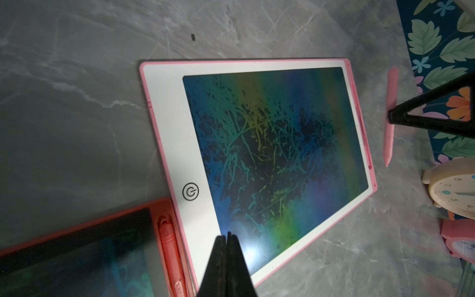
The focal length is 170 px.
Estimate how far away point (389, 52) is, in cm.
31.9
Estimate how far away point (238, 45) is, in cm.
16.3
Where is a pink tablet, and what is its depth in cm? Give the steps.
Location: (259, 127)
Edges: (243, 60), (290, 257)
Span in the image = √((290 - 243)² + (257 - 60)²) = 203 px
True span ≈ 19.0 cm
Depth = focal length · true span / span in the image = 170 · 19.0 / 203 = 15.9 cm
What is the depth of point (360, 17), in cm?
28.0
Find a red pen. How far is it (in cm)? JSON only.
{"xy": [165, 227], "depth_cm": 11.8}
